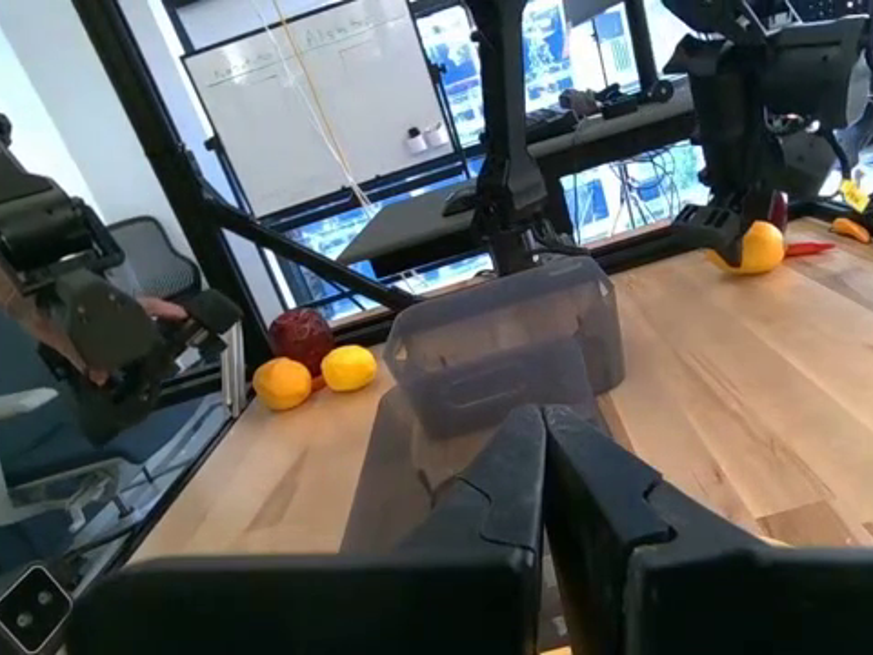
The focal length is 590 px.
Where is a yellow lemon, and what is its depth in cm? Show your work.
Position in the image: (346, 364)
Endpoints: (322, 368), (375, 368)
Apparent span = 375 − 322 = 53 px
Physical span ≈ 5.7 cm
Distance = focal length × physical span / apparent span = 590 × 5.7 / 53 = 63.5 cm
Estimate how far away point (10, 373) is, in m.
1.715
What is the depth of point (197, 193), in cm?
69.4
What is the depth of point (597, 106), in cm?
126.9
